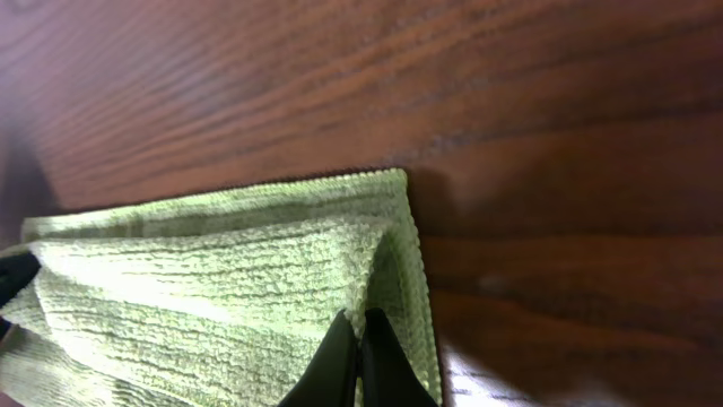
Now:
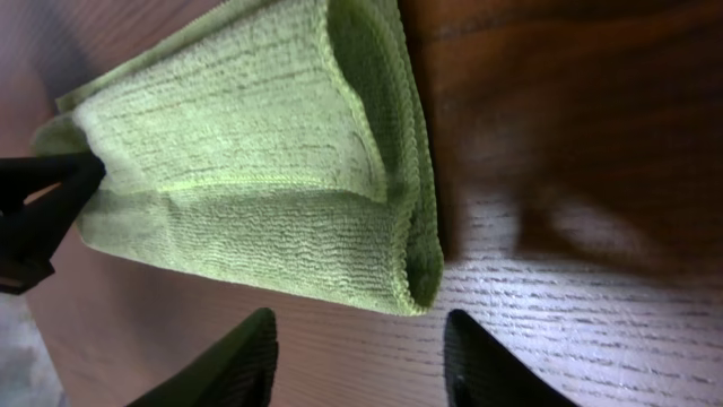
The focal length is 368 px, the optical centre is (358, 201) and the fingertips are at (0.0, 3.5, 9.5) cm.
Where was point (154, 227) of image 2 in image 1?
[91, 399]
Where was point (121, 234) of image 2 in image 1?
[50, 391]
